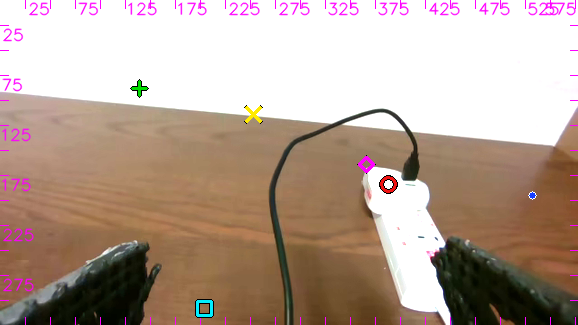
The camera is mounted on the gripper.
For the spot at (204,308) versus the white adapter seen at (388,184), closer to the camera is the spot at (204,308).
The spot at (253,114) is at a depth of 0.631 m.
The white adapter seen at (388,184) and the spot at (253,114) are 0.368 m apart.
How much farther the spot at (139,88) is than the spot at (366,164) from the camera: 0.115 m.
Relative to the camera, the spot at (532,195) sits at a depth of 0.455 m.
